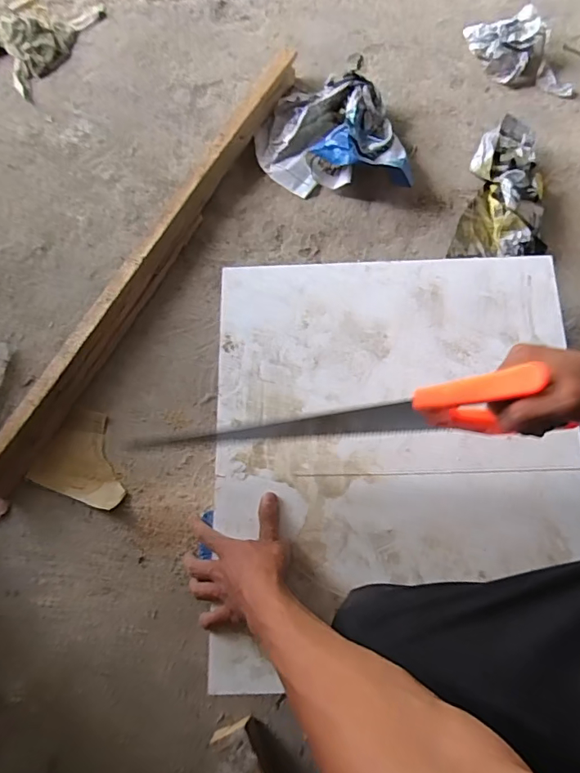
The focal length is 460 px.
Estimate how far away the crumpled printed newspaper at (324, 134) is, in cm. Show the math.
Opposite edges: (254, 149), (406, 149)
Actual span ≈ 23.6 cm
Span in pixels = 406 - 254 = 152 px
Distance from the camera = focal length × actual span / span in pixels = 460 × 23.6 / 152 = 71.4 cm
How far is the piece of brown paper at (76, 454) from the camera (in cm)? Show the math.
Opposite edges: (35, 462), (125, 498)
Actual span ≈ 13.3 cm
Span in pixels = √((125 - 35)² + (498 - 462)²) = 97 px
Distance from the camera = focal length × actual span / span in pixels = 460 × 13.3 / 97 = 63.1 cm
